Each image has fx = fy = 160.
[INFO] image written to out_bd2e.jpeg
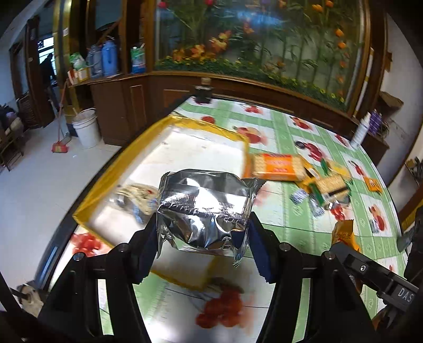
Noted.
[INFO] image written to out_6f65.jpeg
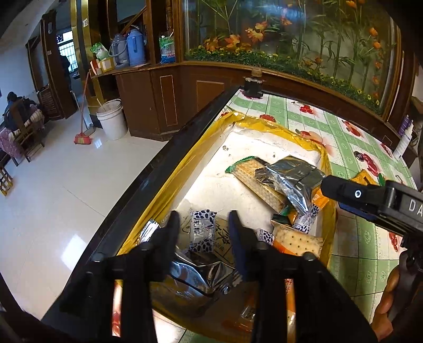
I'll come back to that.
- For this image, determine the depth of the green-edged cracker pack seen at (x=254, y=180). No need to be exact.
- 19 cm
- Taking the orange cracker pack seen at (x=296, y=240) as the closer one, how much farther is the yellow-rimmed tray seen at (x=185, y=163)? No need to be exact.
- 5 cm
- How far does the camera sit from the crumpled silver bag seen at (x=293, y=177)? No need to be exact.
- 14 cm
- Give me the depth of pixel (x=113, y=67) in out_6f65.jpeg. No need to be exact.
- 120 cm
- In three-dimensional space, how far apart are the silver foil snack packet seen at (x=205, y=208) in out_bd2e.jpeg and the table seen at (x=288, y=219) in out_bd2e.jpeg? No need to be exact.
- 20 cm
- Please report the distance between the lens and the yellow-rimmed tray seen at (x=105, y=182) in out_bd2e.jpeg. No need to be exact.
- 22 cm
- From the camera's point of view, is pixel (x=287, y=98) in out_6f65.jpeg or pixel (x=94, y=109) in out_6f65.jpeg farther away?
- pixel (x=94, y=109) in out_6f65.jpeg
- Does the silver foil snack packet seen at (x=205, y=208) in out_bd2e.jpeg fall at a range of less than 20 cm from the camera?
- yes
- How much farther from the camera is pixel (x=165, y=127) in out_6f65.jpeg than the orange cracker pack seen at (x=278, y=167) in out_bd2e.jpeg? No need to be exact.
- 117 cm
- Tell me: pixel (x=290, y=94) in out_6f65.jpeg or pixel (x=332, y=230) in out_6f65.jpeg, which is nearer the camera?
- pixel (x=332, y=230) in out_6f65.jpeg
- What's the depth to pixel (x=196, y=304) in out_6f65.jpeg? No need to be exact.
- 9 cm
